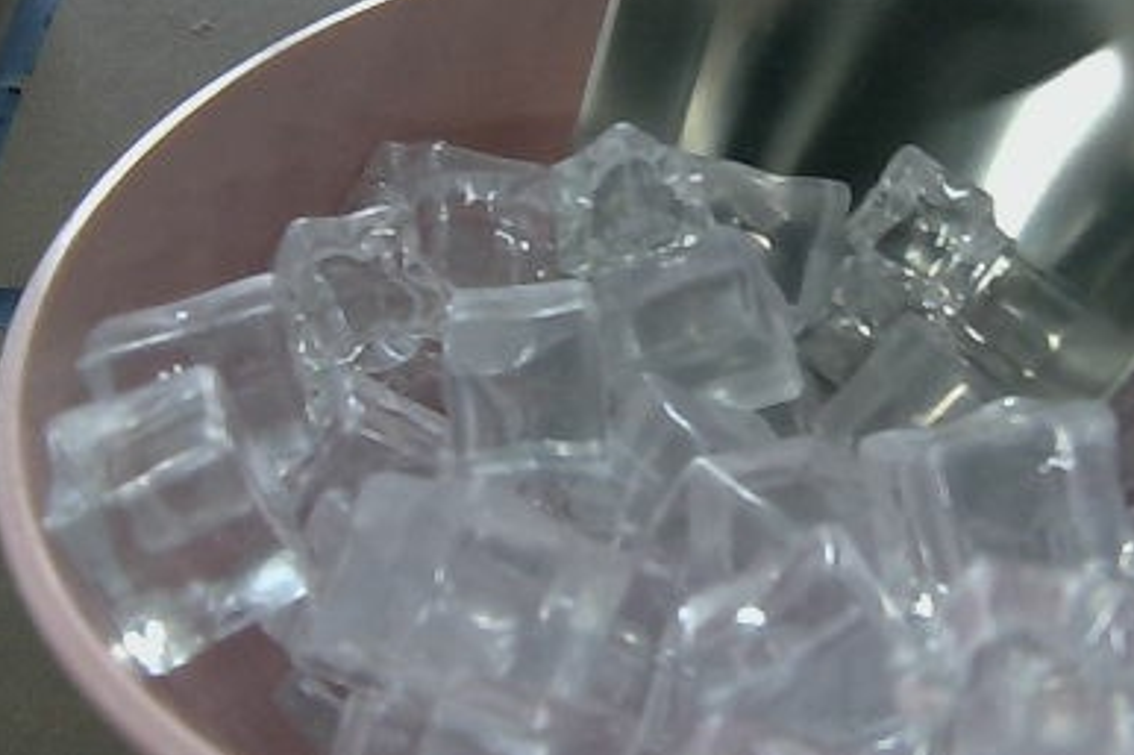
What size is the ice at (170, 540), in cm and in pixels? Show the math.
Real size ≈ 3.4 cm
Opposite edges: (106, 397), (215, 638)
Size in the image = √((215 − 106)² + (638 − 397)²) = 265 px
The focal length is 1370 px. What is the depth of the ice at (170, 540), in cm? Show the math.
Depth = focal length × real size ÷ size in the image = 1370 × 3.4 ÷ 265 = 17.6 cm
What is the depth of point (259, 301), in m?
0.19
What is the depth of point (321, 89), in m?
0.22
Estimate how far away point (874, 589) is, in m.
0.15
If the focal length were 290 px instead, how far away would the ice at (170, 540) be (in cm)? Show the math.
Depth = focal length × real size ÷ size in the image = 290 × 3.4 ÷ 265 = 3.7 cm
